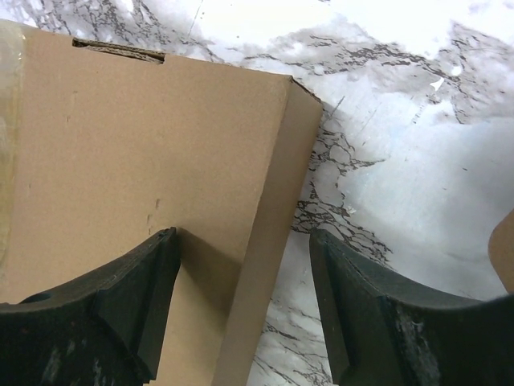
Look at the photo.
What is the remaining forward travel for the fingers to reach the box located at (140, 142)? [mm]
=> 33 mm
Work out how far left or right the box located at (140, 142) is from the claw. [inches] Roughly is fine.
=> 2 in to the left
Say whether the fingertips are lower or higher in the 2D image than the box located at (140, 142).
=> lower
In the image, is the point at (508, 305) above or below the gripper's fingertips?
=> below
